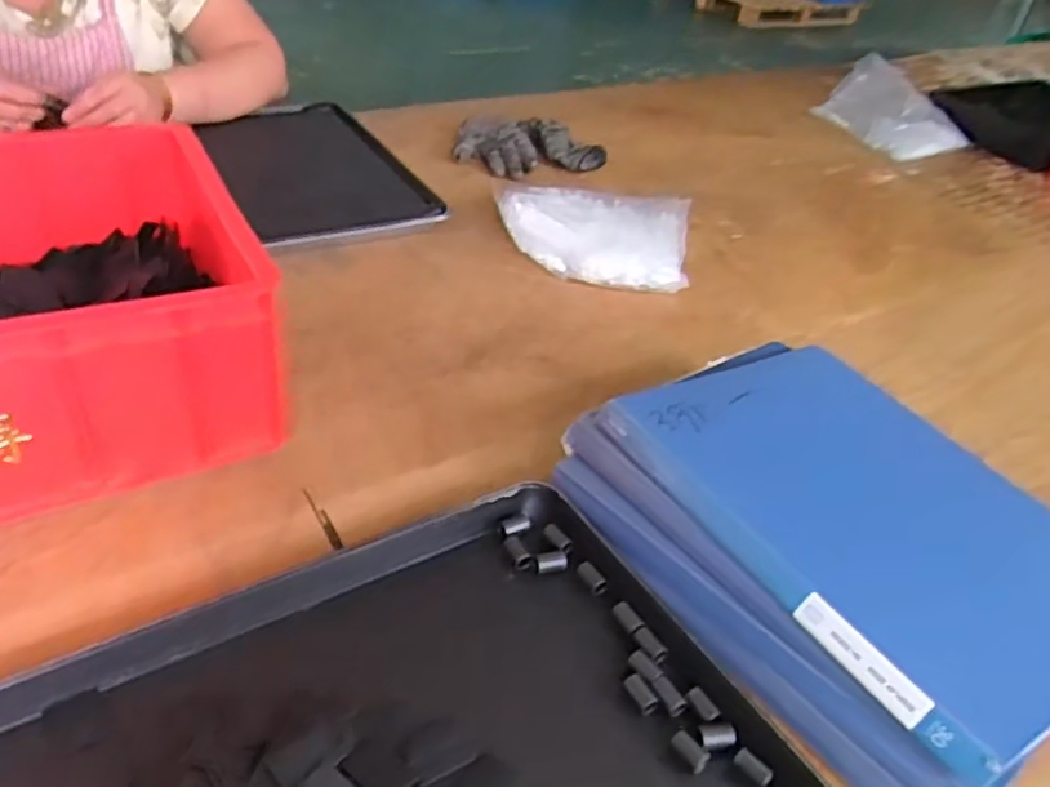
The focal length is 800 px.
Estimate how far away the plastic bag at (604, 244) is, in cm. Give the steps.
Opposite edges: (500, 217), (687, 234)
Physical size ≈ 21.3 cm
Apparent size = √((687 − 500)² + (234 − 217)²) = 188 px
Depth = focal length × physical size ÷ apparent size = 800 × 21.3 ÷ 188 = 90.6 cm
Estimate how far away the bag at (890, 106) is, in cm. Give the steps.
Opposite edges: (863, 56), (962, 148)
Physical size ≈ 22.8 cm
Apparent size = √((962 − 863)² + (148 − 56)²) = 135 px
Depth = focal length × physical size ÷ apparent size = 800 × 22.8 ÷ 135 = 135.1 cm
